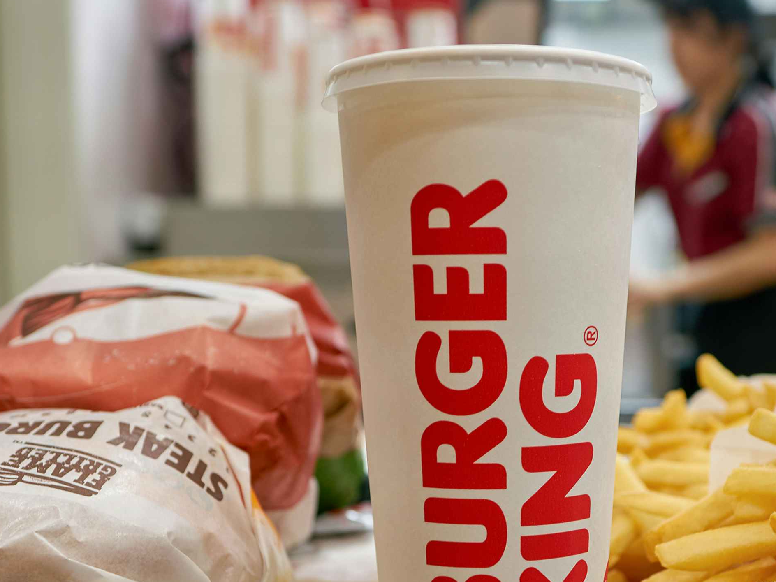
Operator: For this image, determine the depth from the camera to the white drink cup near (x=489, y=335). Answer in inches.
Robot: About 15.9 inches
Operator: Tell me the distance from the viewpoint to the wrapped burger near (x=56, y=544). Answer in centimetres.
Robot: About 39.2 centimetres
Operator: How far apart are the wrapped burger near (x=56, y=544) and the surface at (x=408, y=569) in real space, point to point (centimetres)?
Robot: About 10.3 centimetres
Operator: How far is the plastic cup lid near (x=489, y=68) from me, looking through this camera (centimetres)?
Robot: About 39.8 centimetres
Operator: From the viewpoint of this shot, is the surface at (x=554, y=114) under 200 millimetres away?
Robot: No
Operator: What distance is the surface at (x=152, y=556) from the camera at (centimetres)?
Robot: About 40.6 centimetres
